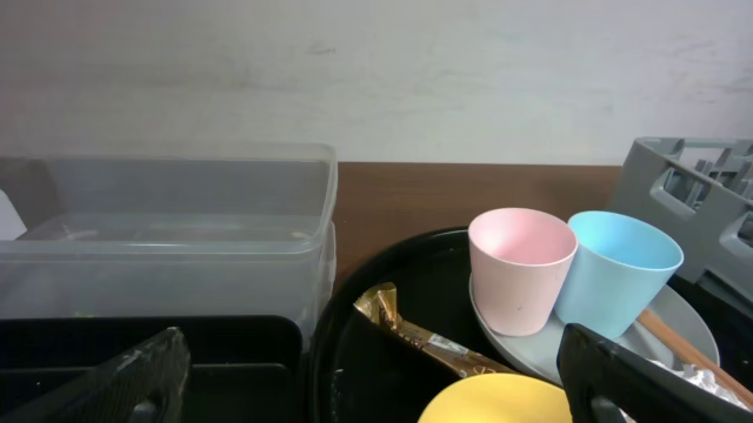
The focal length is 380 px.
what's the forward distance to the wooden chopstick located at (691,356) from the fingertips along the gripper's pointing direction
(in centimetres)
13.1 cm
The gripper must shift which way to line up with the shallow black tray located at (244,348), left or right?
Left
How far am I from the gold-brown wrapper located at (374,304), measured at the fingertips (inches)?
9.4 in
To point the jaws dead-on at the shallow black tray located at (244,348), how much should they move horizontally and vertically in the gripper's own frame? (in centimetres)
9.8 cm left, then 14.1 cm down
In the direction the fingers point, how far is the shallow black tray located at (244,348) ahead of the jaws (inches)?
5.4 in
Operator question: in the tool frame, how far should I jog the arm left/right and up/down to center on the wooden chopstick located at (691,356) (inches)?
9.0 in right, then 5.6 in down
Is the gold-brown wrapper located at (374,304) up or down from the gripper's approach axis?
Down
